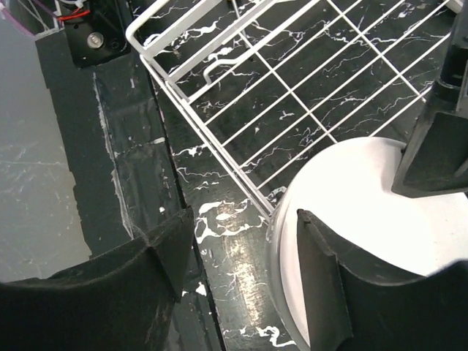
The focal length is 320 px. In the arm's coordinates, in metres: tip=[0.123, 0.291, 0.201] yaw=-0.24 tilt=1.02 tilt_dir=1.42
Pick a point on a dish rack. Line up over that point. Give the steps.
Dish rack: pixel (244, 74)
Where the gripper would land: (273, 219)
Error right in the picture ≈ -0.029 m
Error up in the picture ≈ 0.158 m
Picture right, in the arm's axes = (cos(yaw), sin(yaw)) = (cos(-0.24), sin(-0.24)) = (0.971, -0.238)
Picture up, in the arm's axes = (-sin(yaw), cos(yaw)) = (0.238, 0.971)
Move = error right × picture right + error up × picture up = -0.029 × (0.971, -0.238) + 0.158 × (0.238, 0.971) = (0.009, 0.160) m
Goal = tip + move = (0.123, 0.291) + (0.009, 0.160) = (0.132, 0.451) m
Length of the move = √(0.009² + 0.160²) = 0.160 m
Lined up before moving (within 0.02 m)? 0.160 ≥ 0.02, so no
